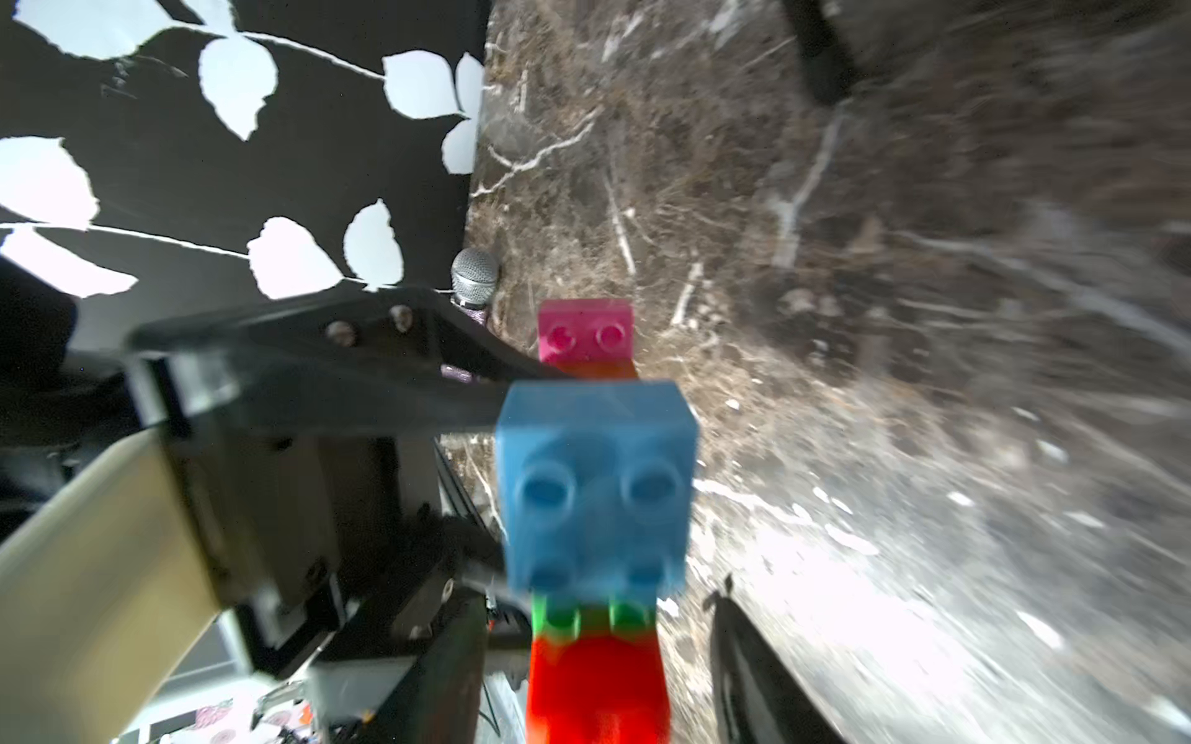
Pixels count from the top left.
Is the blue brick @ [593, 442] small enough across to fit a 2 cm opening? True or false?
false
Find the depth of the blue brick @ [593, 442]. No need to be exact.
Close to 7 cm.
